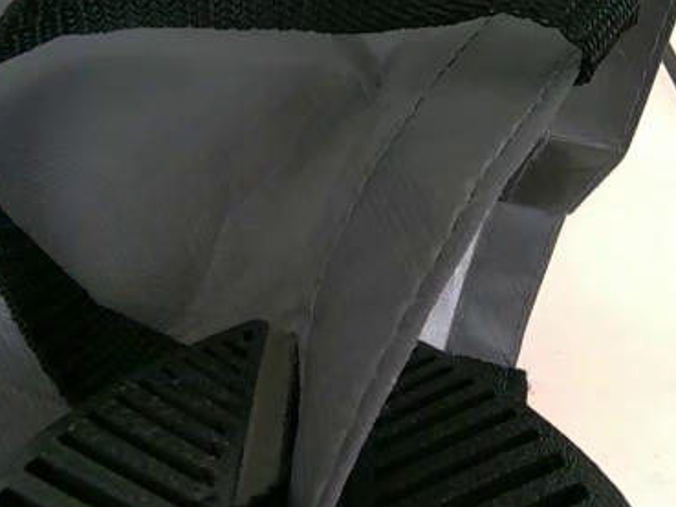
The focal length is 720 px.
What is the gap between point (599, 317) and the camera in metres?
0.42

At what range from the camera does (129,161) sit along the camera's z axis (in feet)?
0.68

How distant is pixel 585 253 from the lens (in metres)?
0.43

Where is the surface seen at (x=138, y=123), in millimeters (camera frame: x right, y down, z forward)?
(-59, -38, 214)

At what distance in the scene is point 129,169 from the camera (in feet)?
0.68

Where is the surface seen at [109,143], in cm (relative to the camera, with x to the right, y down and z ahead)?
(-6.6, -3.2, 21.1)

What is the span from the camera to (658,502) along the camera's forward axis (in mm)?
379

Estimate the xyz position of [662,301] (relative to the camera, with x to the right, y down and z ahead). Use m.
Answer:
(0.203, 0.030, 0.438)

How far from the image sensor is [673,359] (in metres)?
0.42

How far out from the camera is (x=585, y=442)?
1.250 ft

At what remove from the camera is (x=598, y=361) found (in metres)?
0.40

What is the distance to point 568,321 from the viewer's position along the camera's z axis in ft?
1.34
